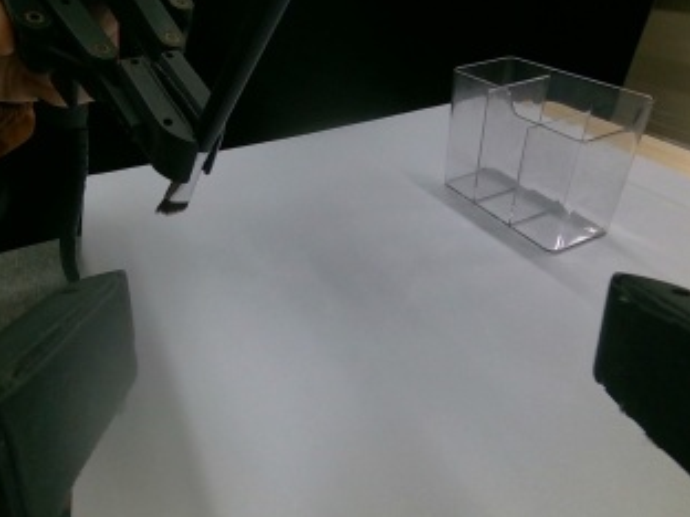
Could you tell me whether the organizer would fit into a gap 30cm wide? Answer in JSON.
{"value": true}
